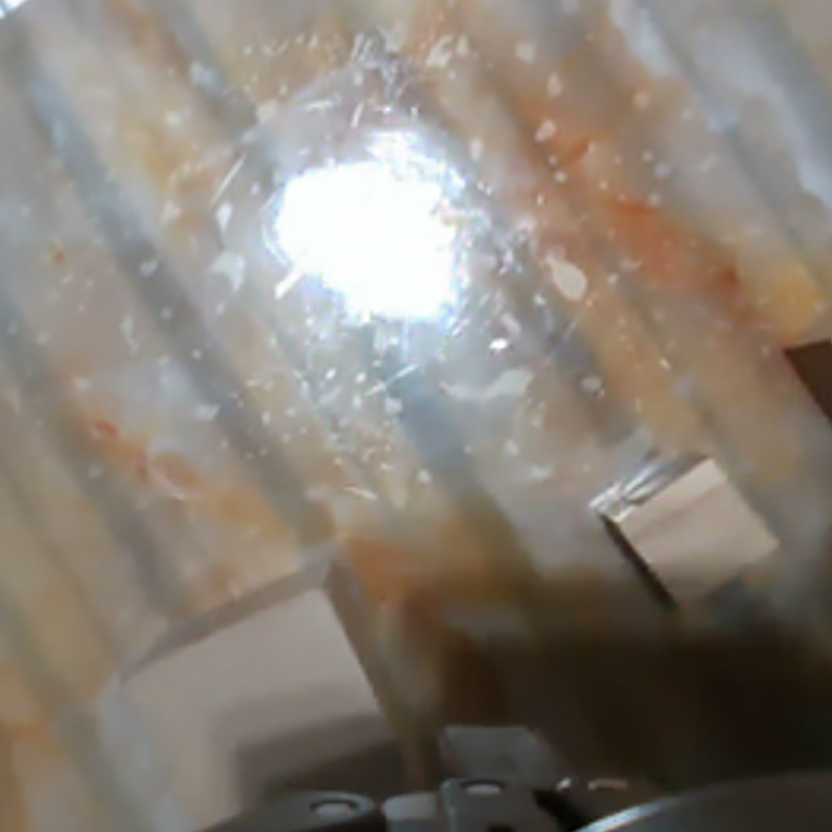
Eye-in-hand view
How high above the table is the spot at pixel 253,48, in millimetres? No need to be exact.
0
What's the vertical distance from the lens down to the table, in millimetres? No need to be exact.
412
